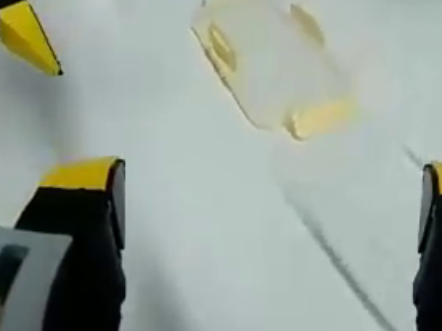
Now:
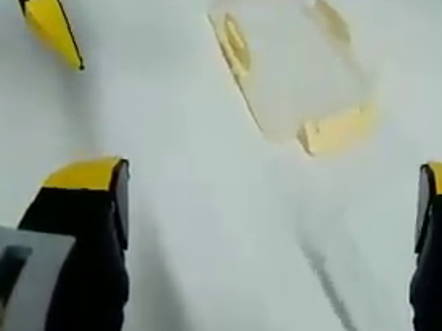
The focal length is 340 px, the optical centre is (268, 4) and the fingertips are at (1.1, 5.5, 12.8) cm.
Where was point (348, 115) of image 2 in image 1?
[330, 105]
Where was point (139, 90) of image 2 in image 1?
[132, 98]
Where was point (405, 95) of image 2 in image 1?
[381, 85]
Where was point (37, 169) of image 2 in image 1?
[35, 175]
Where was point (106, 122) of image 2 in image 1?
[102, 129]
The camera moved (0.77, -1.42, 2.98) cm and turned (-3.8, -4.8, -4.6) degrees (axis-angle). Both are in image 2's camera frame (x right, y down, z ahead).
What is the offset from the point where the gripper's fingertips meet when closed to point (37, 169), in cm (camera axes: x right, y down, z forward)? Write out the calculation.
In image 1: (35, 175)
Lens distortion: large, but it has little effect on this depth
Without the rotation = (35, 175) rotated by (3.8, 4.8, 4.6) degrees = (69, 123)
Parallax in y = 123 - 169 = -46 px
Pixels from centre = 123 - 4 = 119 px
Depth = (focal length · move down - pixels from centre · move ahead) / parallax = (340 · (-1.42) - 119 · 2.98) / (-46) = (-482.8 - 354.62) / (-46) = -837.42 / (-46) = 18.2 cm
Right of the camera ≈ -16.7 cm
Down from the camera ≈ 12.0 cm
From the fingertips = (right, down, depth) - fingertips = (-16.7, 12.0, 18.2) - (1.1, 5.5, 12.8) = (-17.8, 6.5, 5.4) cm
If I closed now, would that point be between the fingertips? no
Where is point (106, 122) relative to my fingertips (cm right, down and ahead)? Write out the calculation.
In image 1: (102, 129)
Lens distortion: large, but it has little effect on this depth
Without the rotation = (102, 129) rotated by (3.8, 4.8, 4.6) degrees = (131, 88)
Parallax in y = 88 - 122 = -34 px
Pixels from centre = 88 - 4 = 84 px
Depth = (focal length · move down - pixels from centre · move ahead) / parallax = (340 · (-1.42) - 84 · 2.98) / (-34) = (-482.8 - 250.32) / (-34) = -733.12 / (-34) = 21.6 cm
Right of the camera ≈ -11.7 cm
Down from the camera ≈ 8.6 cm
From the fingertips = (right, down, depth) - fingertips = (-11.7, 8.6, 21.6) - (1.1, 5.5, 12.8) = (-12.8, 3.1, 8.8) cm
If I closed now, would that point be between the fingertips? no
